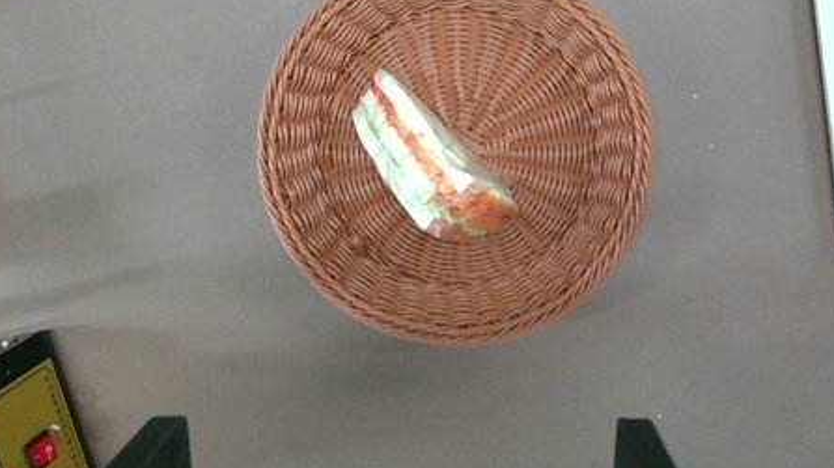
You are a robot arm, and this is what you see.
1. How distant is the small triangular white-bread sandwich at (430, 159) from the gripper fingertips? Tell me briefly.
Estimated at 32.6 centimetres.
